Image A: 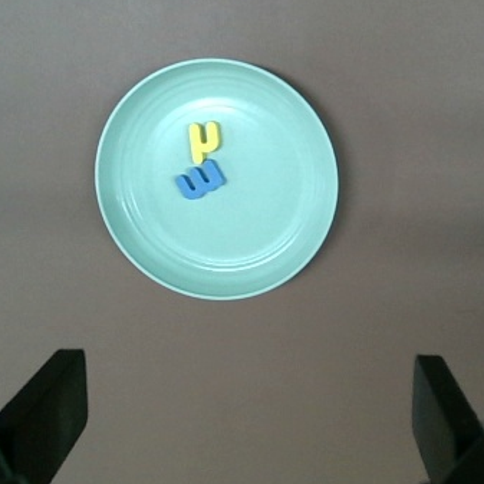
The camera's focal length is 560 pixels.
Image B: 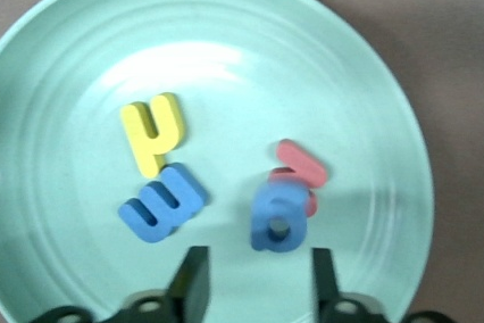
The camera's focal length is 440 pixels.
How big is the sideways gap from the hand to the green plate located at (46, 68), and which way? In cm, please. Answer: left: 9.3 centimeters
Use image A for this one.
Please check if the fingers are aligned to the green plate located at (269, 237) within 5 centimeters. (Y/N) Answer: Y
